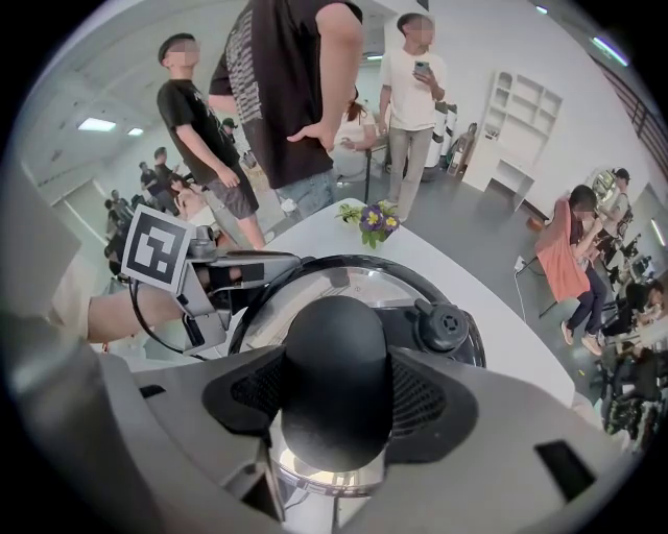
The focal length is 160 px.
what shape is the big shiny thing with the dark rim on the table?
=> round
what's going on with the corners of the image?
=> they're dark, like a fisheye view
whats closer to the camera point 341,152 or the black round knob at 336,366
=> The black round knob at 336,366
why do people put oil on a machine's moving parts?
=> it cuts down friction so the parts move smoothly and wear out more slowly.
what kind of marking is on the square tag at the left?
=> it has a blocky black and white pattern, like a fiducial marker.
